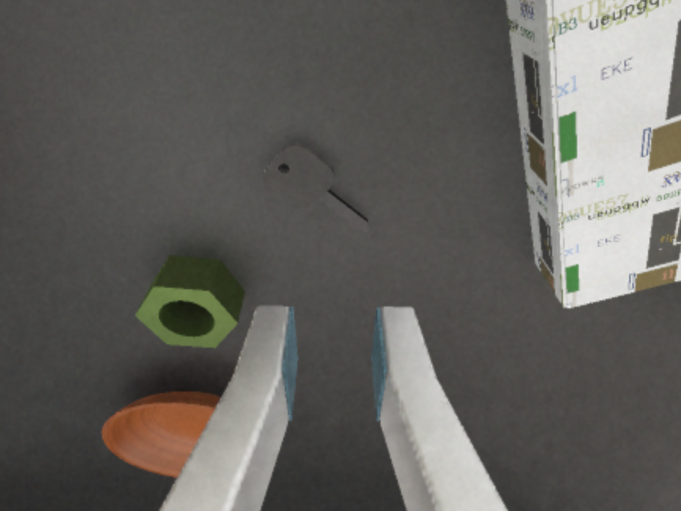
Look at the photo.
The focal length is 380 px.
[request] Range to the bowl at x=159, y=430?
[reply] 0.264 m
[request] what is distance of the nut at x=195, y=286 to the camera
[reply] 0.158 m
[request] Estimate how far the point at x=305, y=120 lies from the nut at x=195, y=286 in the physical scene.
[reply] 0.081 m
